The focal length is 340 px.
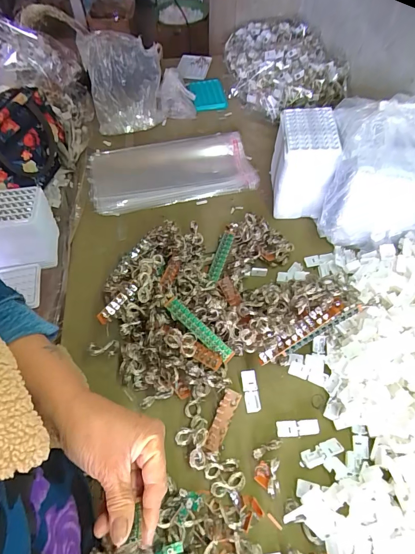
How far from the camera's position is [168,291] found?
536 mm

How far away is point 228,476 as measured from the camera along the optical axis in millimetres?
429

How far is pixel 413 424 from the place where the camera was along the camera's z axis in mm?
420

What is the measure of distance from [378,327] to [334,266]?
0.138 m

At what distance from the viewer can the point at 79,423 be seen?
0.285 metres

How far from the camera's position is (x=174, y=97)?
2.672ft

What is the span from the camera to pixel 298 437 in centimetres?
45.5

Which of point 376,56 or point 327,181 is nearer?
point 327,181

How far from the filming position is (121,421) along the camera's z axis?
11.54 inches

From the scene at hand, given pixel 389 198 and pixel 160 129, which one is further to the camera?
pixel 160 129

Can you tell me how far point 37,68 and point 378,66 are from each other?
2.843 feet

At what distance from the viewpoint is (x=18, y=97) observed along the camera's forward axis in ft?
2.231

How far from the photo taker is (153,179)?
28.28 inches

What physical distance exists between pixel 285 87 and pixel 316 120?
0.253 m

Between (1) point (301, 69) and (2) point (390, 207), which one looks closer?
(2) point (390, 207)

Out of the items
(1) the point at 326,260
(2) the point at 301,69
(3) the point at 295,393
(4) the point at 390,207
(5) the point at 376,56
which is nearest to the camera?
(3) the point at 295,393

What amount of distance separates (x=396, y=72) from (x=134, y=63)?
533 mm

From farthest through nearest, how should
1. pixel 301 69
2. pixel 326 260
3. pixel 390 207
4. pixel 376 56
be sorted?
pixel 301 69, pixel 376 56, pixel 326 260, pixel 390 207

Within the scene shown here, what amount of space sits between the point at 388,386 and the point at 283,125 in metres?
0.450

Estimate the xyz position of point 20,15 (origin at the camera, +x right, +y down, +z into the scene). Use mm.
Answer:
(-598, -835, 1089)

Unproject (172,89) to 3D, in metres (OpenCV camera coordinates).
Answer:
(-0.084, -0.445, 0.809)

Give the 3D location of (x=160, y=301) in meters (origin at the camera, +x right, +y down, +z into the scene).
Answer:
(-0.072, 0.037, 0.518)

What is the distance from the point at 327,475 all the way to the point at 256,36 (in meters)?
1.053
